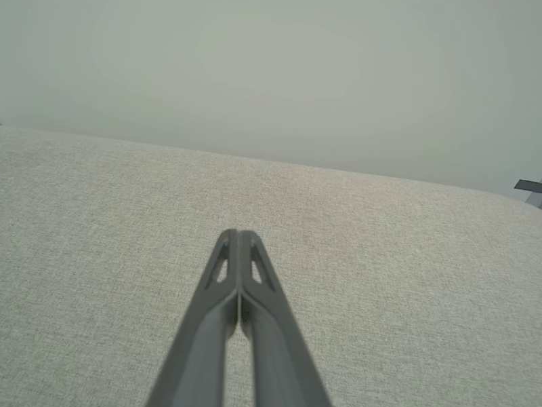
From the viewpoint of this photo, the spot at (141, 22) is 56.1 cm away.
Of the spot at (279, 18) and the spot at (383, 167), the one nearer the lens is the spot at (279, 18).
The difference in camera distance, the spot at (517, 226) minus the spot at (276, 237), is 9.8 cm.
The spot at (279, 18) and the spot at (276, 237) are 39.5 cm apart.
